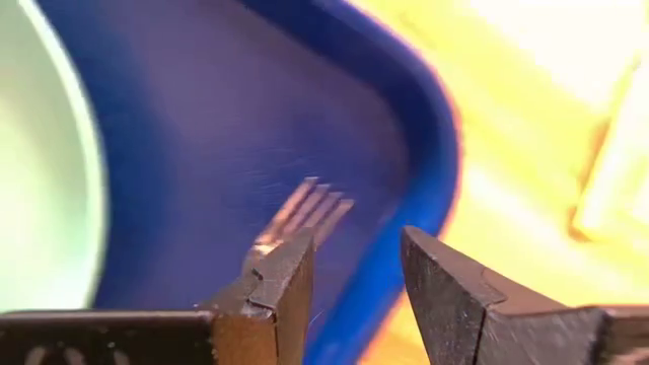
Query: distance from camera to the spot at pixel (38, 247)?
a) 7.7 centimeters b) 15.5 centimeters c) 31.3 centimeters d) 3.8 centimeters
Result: b) 15.5 centimeters
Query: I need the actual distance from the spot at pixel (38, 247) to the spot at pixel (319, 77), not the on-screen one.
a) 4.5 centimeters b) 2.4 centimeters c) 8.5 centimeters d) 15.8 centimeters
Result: d) 15.8 centimeters
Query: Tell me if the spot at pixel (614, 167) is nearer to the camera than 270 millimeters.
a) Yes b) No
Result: a) Yes
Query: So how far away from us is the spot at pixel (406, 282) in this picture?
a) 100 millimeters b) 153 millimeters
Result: a) 100 millimeters
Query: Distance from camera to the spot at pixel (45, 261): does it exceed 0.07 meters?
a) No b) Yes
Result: b) Yes
